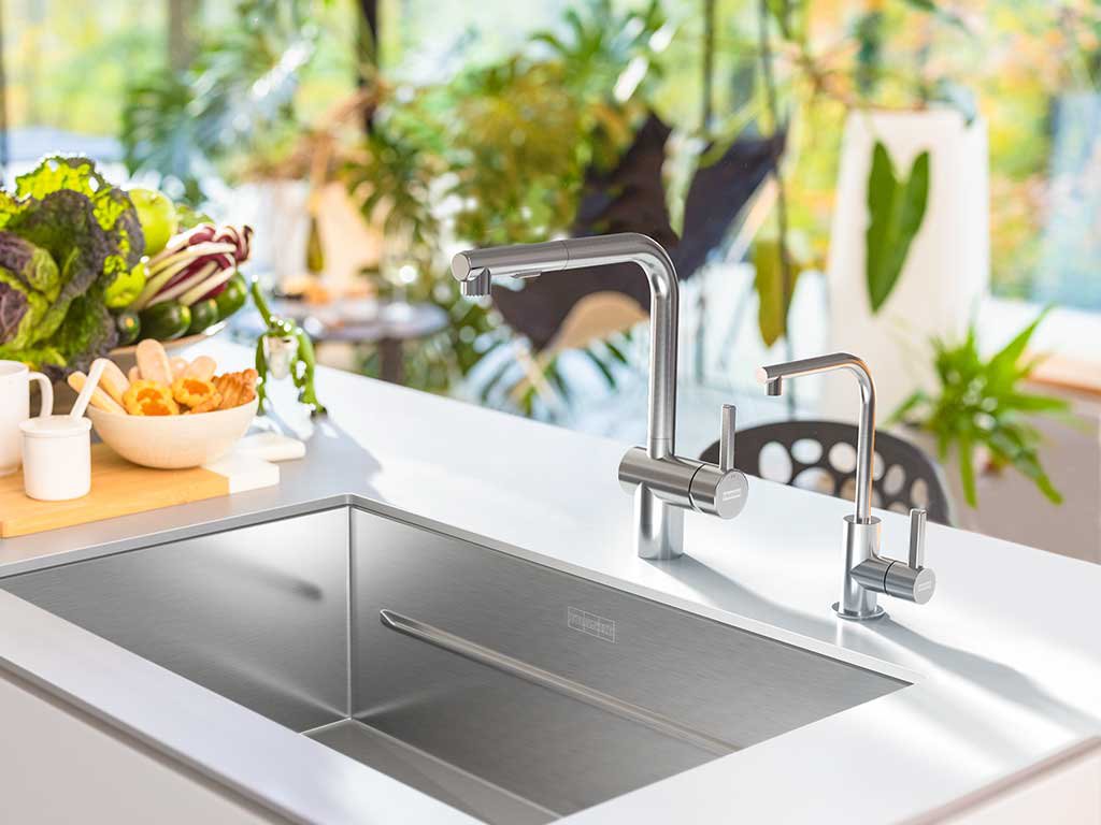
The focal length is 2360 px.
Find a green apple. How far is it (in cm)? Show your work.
Position in the image: (154, 218)
Edges: (146, 189), (163, 247)
Size in the image = sqrt((163 - 146)^2 + (247 - 189)^2) = 60 px
True size ≈ 7.3 cm
Distance = focal length * true size / size in the image = 2360 * 7.3 / 60 = 287.1 cm
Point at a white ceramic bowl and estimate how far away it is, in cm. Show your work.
Position in the image: (174, 436)
Edges: (101, 438), (246, 431)
Size in the image = sqrt((246 - 101)^2 + (438 - 431)^2) = 145 px
True size ≈ 16.0 cm
Distance = focal length * true size / size in the image = 2360 * 16.0 / 145 = 260.4 cm
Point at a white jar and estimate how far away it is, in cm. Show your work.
Position in the image: (56, 458)
Edges: (56, 416), (57, 501)
Size in the image = sqrt((57 - 56)^2 + (501 - 416)^2) = 85 px
True size ≈ 8.9 cm
Distance = focal length * true size / size in the image = 2360 * 8.9 / 85 = 247.1 cm
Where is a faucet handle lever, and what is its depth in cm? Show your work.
Position in the image: (727, 437)
Edges: (725, 472), (728, 404)
Size in the image = sqrt((728 - 725)^2 + (472 - 404)^2) = 68 px
True size ≈ 6.6 cm
Distance = focal length * true size / size in the image = 2360 * 6.6 / 68 = 229.1 cm
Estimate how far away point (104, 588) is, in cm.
240.5
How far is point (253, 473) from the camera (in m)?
2.60
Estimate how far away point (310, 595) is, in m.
2.54
